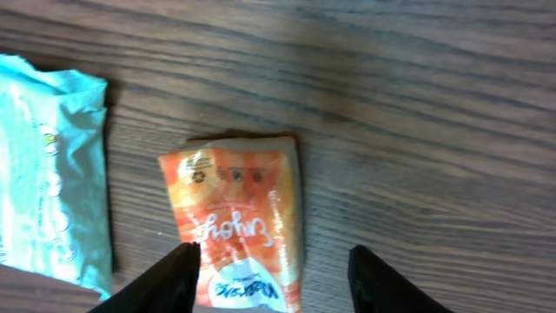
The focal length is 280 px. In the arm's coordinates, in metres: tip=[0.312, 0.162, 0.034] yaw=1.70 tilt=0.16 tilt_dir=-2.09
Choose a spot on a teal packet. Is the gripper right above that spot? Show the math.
Teal packet: at (55, 235)
Where the gripper would land: (286, 200)
Offset right in the picture ≈ -0.106 m
Offset up in the picture ≈ -0.014 m
Picture right, in the arm's axes = (cos(yaw), sin(yaw)) = (cos(1.70), sin(1.70)) = (-0.129, 0.992)
Picture up, in the arm's axes = (-sin(yaw), cos(yaw)) = (-0.992, -0.129)
Move = offset right * picture right + offset up * picture up = -0.106 * (-0.129, 0.992) + (-0.014) * (-0.992, -0.129) = (0.028, -0.103) m
Target = tip + move = (0.312, 0.162) + (0.028, -0.103) = (0.340, 0.059) m
Length of the move = sqrt(0.028^2 + (-0.103)^2) = 0.107 m
Lined up (within 0.02 m)? 0.107 >= 0.02, so no
